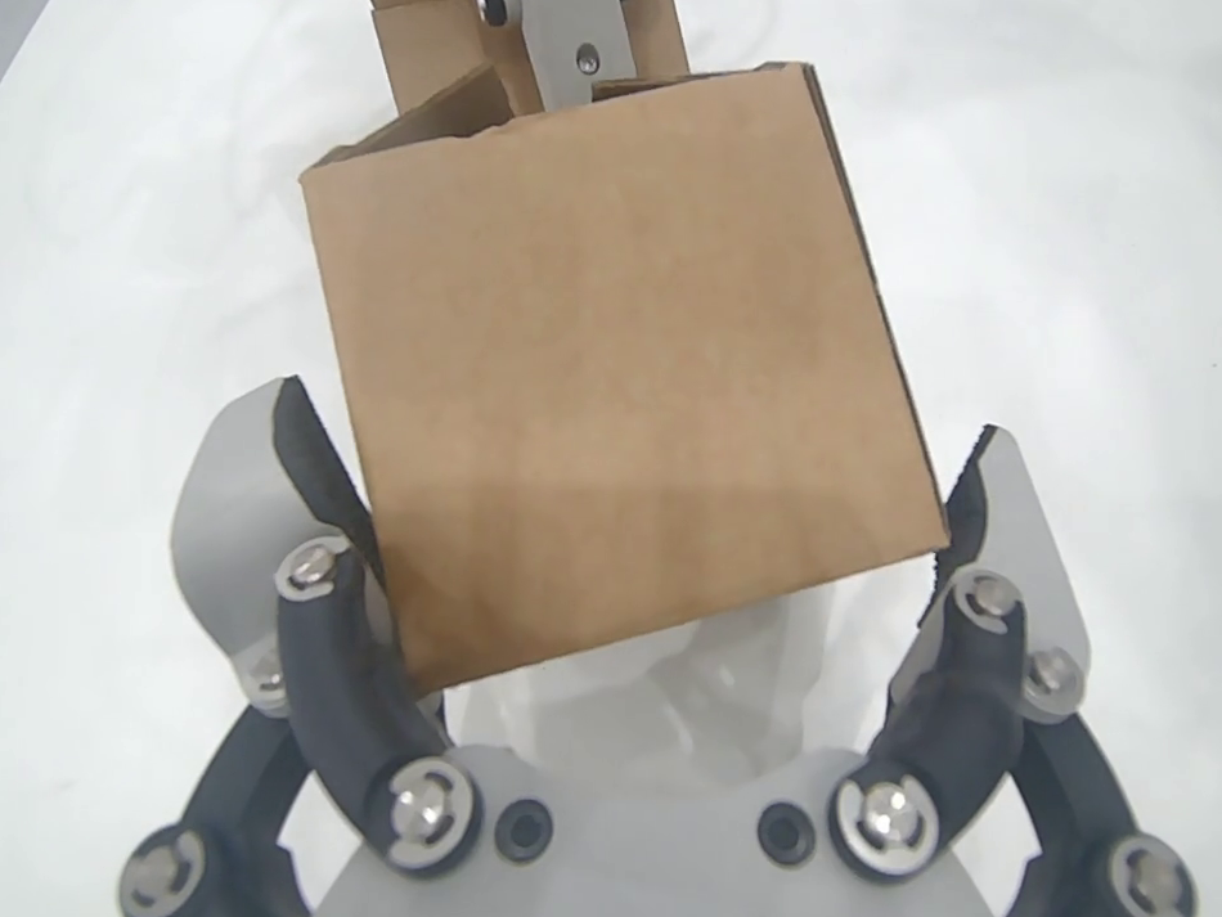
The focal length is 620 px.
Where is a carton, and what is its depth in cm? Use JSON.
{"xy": [605, 353], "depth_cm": 9.3}
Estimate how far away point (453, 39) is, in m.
0.17
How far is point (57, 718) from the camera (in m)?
0.15
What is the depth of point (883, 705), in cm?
14.6
